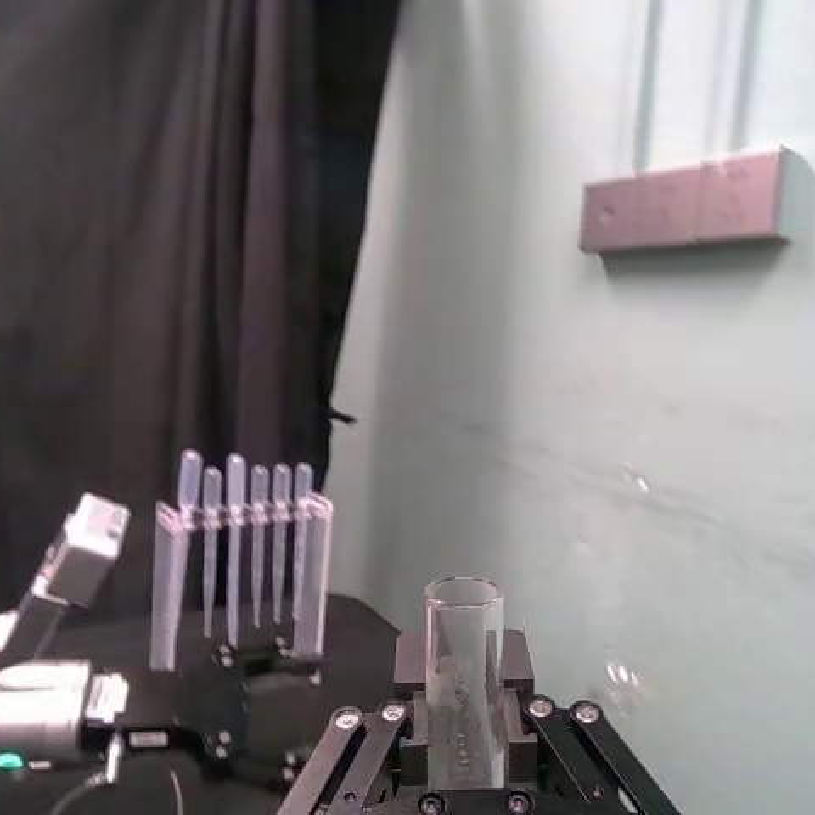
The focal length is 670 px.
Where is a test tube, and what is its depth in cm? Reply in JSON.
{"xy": [472, 759], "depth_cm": 14.7}
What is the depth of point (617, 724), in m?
0.869
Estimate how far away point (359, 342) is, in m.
1.473
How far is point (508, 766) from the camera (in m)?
0.146
